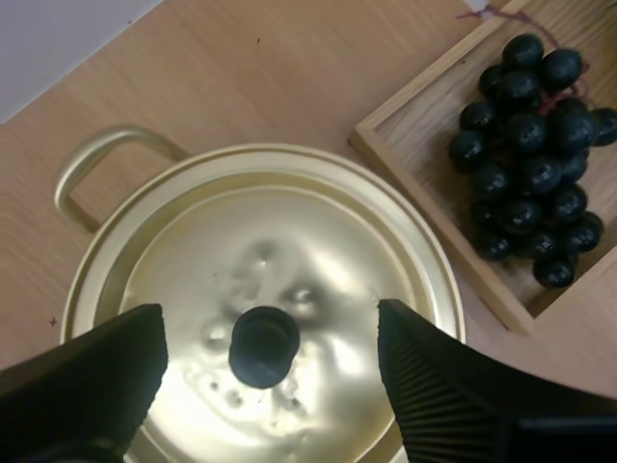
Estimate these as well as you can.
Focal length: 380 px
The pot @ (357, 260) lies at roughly 16.7 cm from the camera.
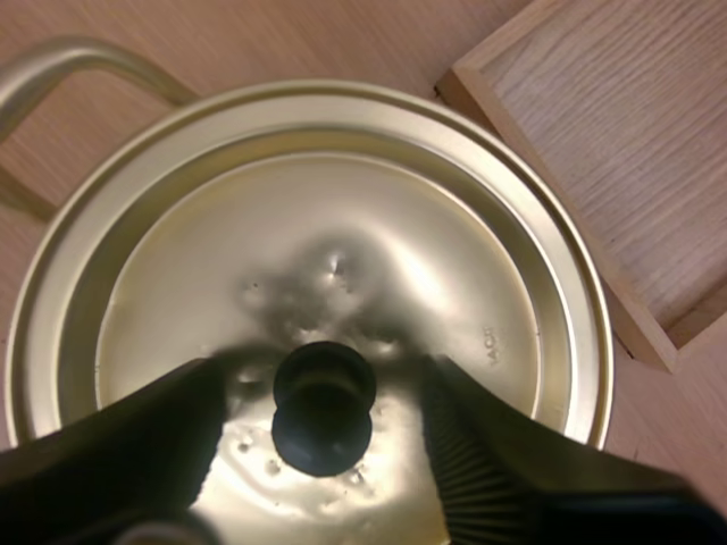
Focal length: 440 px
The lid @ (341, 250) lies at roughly 13.0 cm from the camera.
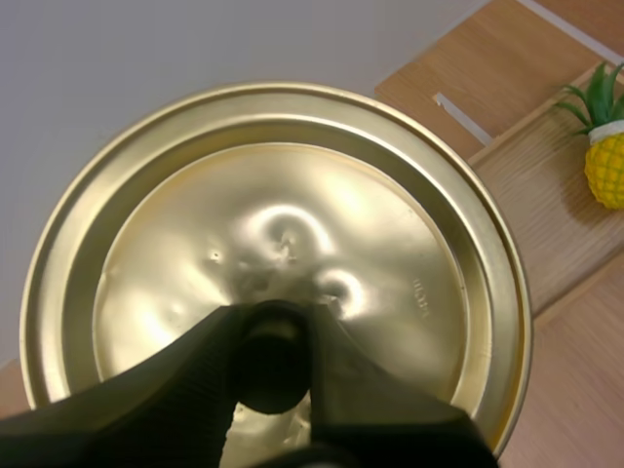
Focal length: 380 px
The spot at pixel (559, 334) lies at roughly 33.8 cm from the camera.
